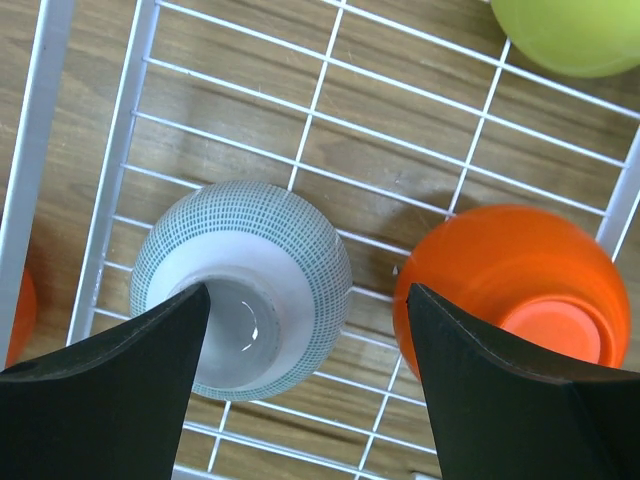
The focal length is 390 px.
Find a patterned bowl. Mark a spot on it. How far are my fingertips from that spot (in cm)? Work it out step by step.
Where the fingertips would meet: pixel (306, 294), depth ~ 14.9 cm
Patterned bowl: pixel (270, 259), depth ~ 16.4 cm
Forward = object depth - fingertip depth = 16.4 - 14.9 = 1.5 cm
Right of the fingertips ~ -1.6 cm
Down from the fingertips ~ -1.2 cm
Distance = sqrt(forward**2 + right**2 + down**2) = sqrt(1.5**2 + (-1.6)**2 + (-1.2)**2) = 2.5 cm
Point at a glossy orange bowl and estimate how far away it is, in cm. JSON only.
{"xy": [516, 265], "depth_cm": 16.3}
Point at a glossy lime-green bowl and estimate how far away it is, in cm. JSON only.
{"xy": [574, 37], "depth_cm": 17.0}
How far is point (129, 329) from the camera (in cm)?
10.0
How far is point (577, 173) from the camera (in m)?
0.25
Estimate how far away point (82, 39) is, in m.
0.23
